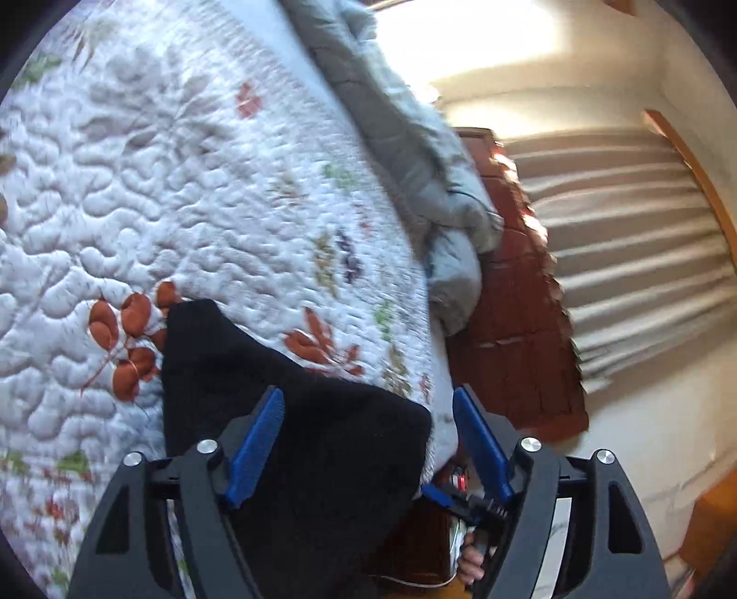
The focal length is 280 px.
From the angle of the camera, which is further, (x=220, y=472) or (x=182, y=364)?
(x=182, y=364)

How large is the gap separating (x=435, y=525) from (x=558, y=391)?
0.714 meters

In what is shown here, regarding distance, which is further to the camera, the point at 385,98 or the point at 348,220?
the point at 385,98

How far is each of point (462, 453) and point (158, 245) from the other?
118.5cm

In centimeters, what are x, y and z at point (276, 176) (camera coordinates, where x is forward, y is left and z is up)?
(29.2, 10.8, 16.1)

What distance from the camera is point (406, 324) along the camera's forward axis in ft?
2.004

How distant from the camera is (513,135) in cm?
140.0

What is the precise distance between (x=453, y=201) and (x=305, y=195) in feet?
2.206

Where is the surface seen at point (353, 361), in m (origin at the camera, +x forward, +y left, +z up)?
(0.355, 0.018, -0.060)

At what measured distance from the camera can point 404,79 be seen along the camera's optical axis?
29.06 inches

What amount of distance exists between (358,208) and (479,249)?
2.465 feet

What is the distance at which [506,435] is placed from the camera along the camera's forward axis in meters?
0.082

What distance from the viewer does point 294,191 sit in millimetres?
321

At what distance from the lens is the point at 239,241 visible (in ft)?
0.727

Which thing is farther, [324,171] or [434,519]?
[434,519]

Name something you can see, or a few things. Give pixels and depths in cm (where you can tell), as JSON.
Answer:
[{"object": "quilted floral bedspread", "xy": [194, 184], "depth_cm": 17.9}, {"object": "red tiled floor", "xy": [521, 323], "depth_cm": 107.2}, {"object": "pale curtain", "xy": [636, 231]}, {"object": "grey duvet", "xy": [415, 161], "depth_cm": 71.2}, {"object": "black pants", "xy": [295, 415]}]

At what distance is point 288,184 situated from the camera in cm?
31.2

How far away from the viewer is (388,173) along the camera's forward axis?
0.721 metres
